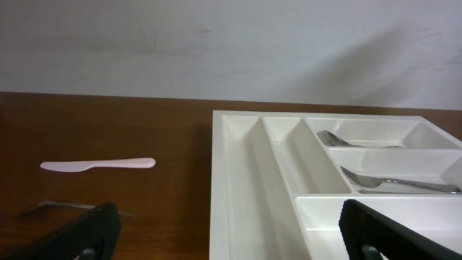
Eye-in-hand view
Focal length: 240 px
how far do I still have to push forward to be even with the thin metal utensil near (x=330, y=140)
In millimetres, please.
320 mm along the approach axis.
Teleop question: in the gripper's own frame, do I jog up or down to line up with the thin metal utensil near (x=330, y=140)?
You'd move down.
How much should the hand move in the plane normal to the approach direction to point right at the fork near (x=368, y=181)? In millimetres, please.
The gripper should go 217 mm to the right and 163 mm down.
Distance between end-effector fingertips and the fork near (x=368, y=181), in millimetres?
Around 353 mm to the fork near (x=368, y=181).
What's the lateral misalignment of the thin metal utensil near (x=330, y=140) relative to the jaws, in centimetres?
It comes to 18.9 cm to the right.
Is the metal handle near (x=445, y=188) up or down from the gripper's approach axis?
Move the gripper down.
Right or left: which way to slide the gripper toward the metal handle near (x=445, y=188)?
Right, no doubt.
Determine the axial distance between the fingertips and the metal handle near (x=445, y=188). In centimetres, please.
Something like 22.2 cm.
